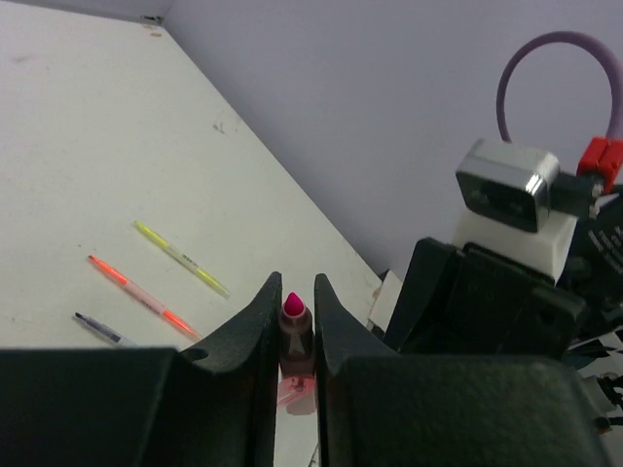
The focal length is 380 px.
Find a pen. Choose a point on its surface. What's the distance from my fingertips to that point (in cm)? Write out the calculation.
Where the fingertips would meet: at (296, 299), depth ≈ 14.8 cm
Pen: at (143, 229), depth ≈ 44.7 cm
Ahead = object depth − fingertip depth = 44.7 − 14.8 = 29.9 cm
Right of the fingertips ≈ -19.7 cm
Down from the fingertips ≈ -3.3 cm
Total distance = √(ahead² + right² + down²) = √(29.9² + (-19.7)² + (-3.3)²) = 36.0 cm
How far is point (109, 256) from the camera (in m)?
0.401
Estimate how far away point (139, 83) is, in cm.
60.6
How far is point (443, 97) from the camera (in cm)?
68.2
